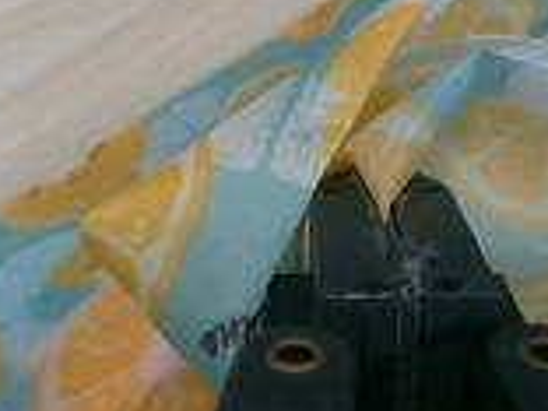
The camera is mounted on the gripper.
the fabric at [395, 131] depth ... 119 mm
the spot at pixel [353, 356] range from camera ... 71 mm
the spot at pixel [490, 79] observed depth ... 133 mm
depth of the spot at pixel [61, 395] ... 155 mm
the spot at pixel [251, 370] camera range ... 70 mm
